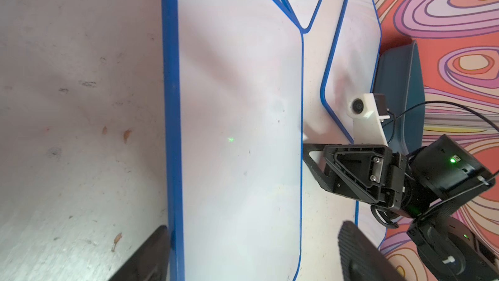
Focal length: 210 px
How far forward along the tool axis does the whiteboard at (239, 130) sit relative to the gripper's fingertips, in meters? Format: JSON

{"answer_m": 0.114}

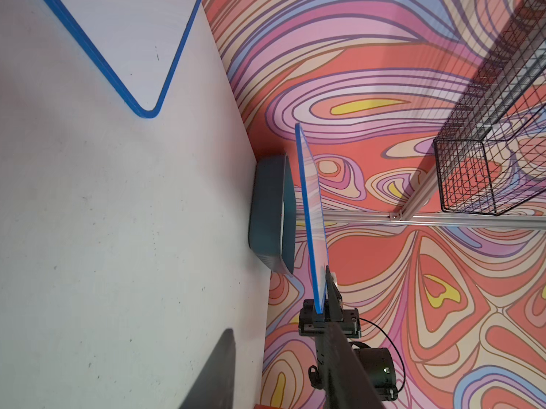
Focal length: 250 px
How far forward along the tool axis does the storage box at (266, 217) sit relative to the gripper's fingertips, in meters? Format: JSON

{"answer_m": 0.386}

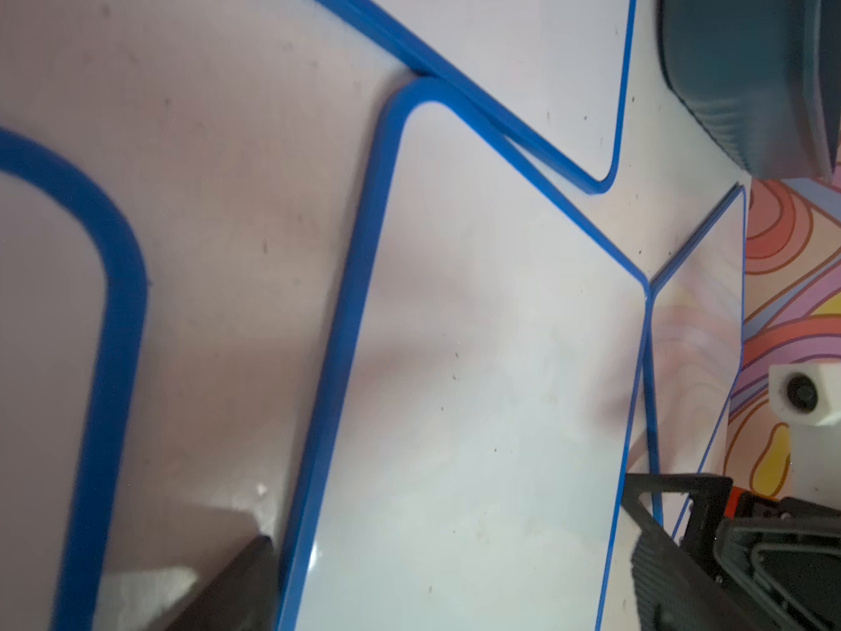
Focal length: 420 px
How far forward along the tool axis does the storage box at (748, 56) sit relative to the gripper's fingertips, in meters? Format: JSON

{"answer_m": 0.193}

